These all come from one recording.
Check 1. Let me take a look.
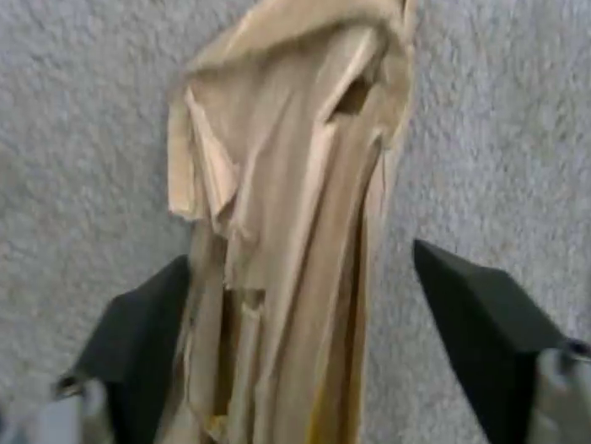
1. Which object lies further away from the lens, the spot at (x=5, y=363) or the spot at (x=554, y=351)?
the spot at (x=5, y=363)
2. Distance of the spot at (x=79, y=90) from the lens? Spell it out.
one hundred thirty-six millimetres
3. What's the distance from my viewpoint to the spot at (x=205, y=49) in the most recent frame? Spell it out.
one hundred thirty-two millimetres
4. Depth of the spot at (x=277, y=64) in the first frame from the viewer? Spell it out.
one hundred twenty millimetres
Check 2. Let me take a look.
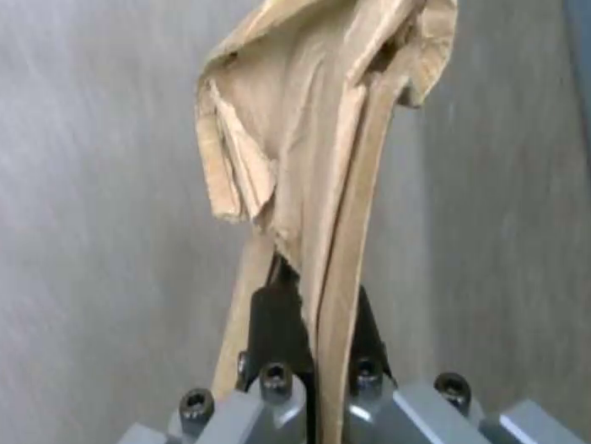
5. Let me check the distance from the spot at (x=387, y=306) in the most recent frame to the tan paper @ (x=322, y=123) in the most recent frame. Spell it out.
one hundred eighty-eight millimetres
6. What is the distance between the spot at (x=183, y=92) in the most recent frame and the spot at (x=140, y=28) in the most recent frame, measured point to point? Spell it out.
sixty millimetres
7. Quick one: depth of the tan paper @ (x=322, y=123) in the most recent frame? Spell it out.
one hundred nine millimetres
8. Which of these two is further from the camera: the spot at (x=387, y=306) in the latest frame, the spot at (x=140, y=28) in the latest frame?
the spot at (x=140, y=28) in the latest frame
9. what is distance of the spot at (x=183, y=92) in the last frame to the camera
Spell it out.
three hundred thirteen millimetres
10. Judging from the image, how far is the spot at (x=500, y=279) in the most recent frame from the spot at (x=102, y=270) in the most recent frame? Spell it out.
two hundred sixty-nine millimetres
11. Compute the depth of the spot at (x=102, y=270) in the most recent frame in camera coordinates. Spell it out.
two hundred seventy-six millimetres
